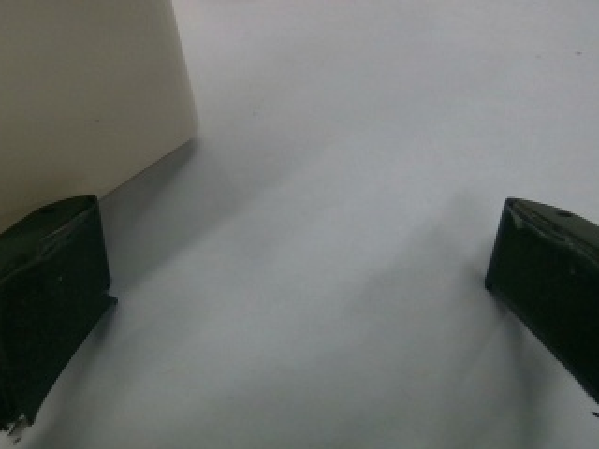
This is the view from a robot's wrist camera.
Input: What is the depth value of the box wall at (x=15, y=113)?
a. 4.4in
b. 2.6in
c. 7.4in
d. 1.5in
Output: b. 2.6in
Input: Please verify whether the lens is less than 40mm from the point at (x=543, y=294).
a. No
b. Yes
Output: a. No
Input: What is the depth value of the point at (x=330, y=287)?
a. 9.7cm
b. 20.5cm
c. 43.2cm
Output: a. 9.7cm
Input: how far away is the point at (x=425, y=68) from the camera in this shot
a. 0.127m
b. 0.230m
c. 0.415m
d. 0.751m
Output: a. 0.127m
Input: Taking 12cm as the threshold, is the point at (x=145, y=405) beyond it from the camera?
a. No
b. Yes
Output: a. No
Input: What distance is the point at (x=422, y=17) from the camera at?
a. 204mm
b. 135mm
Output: b. 135mm
